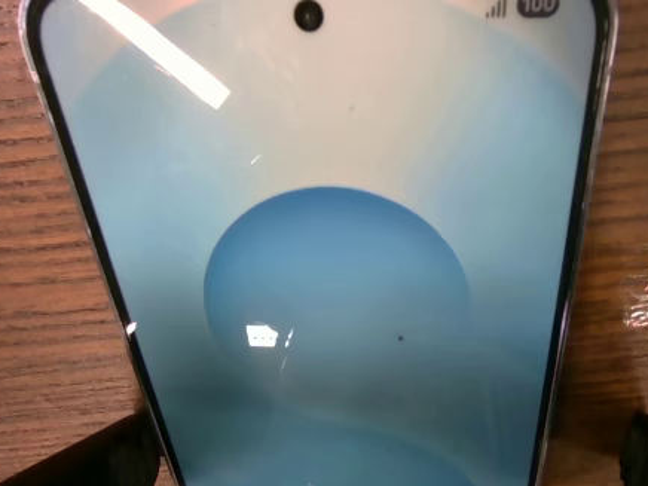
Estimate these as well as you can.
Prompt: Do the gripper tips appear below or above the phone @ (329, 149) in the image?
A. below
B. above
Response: A

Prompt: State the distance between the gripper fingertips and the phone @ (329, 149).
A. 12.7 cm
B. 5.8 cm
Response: B

